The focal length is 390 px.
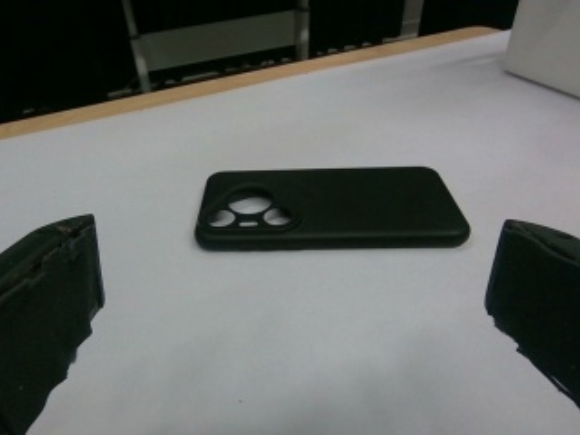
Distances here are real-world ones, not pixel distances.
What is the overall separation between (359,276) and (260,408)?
0.09 m

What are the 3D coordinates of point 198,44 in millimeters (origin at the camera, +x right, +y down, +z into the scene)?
(-393, -741, 1654)

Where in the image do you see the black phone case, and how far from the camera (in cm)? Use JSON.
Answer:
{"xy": [332, 209], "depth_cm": 25.1}

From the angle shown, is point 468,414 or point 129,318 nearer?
point 468,414

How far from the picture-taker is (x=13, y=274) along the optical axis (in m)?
0.06

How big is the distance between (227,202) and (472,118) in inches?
9.88

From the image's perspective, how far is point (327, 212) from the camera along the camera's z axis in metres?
0.25

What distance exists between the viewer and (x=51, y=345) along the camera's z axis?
2.72 inches

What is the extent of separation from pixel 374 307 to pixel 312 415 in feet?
0.21

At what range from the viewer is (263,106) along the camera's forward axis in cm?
40.4

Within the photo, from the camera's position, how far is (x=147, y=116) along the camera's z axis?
38.8 cm

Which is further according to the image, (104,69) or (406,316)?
(104,69)

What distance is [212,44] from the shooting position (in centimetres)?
168.3

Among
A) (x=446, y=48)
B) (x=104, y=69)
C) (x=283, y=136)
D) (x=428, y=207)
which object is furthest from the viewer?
(x=104, y=69)

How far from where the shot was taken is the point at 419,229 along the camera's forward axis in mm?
237

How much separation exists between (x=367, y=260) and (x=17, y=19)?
6.013ft

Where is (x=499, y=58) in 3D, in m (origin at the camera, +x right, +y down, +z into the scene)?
(0.254, -0.194, 0.500)

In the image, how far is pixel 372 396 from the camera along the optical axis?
0.553 ft
